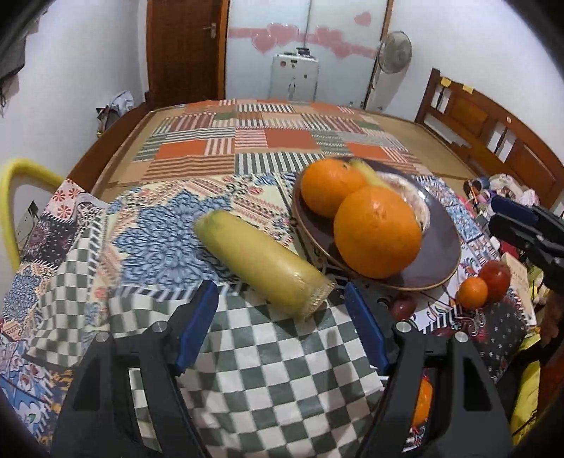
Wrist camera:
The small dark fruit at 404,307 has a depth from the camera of 13.9 cm.
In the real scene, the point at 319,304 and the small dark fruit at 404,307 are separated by 7.3 cm, point to point.
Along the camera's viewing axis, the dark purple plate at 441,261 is 17.0 cm out.
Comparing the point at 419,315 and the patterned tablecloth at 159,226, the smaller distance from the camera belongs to the point at 419,315.
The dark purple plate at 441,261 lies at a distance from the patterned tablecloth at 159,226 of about 28.5 cm.
